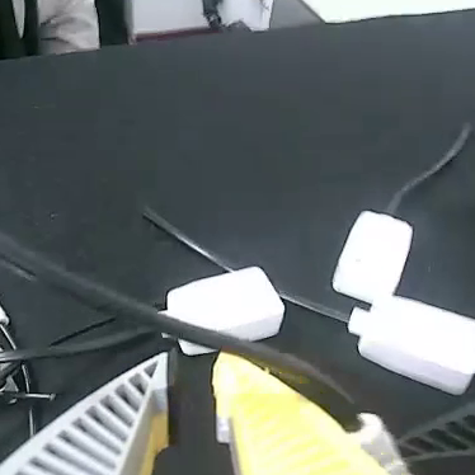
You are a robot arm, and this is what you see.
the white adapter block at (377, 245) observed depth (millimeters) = 294
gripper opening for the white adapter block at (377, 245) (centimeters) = 3.1
